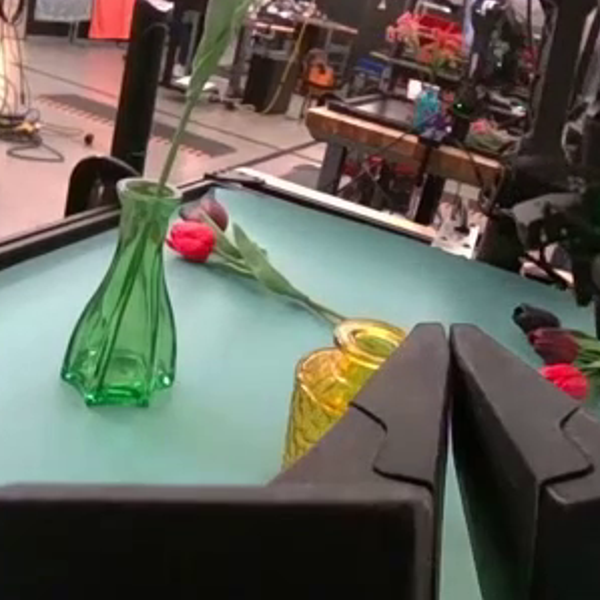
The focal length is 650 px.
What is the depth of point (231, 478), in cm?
35.2
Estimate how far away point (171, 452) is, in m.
0.359
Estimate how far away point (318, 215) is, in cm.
82.8
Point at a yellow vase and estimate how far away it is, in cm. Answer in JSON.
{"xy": [338, 368], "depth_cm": 33.0}
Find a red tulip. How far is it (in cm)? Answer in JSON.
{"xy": [191, 237], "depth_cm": 59.3}
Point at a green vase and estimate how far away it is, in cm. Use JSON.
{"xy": [119, 360], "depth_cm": 37.7}
